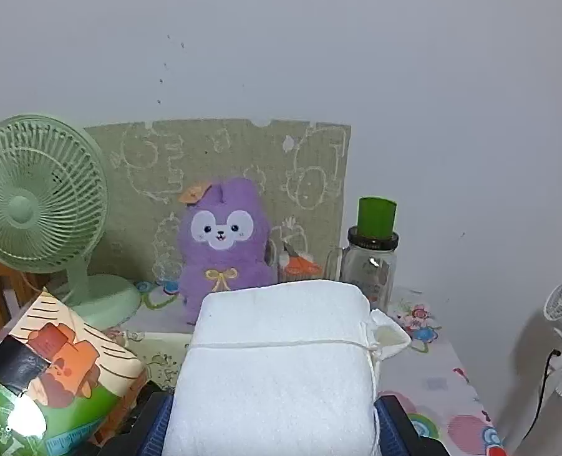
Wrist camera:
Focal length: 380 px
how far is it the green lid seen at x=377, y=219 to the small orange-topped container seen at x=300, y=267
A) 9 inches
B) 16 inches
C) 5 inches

C

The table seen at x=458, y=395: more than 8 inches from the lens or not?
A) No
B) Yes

B

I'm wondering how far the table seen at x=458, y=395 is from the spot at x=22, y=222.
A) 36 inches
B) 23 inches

B

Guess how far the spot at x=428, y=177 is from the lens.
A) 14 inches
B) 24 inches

B

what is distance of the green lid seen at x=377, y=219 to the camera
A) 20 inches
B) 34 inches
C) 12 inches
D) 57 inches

A

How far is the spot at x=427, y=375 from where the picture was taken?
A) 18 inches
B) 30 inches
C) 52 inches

A

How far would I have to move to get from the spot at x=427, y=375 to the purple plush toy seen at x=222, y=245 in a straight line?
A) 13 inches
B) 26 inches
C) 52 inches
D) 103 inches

A

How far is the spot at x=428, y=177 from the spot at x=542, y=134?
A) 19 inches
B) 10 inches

B

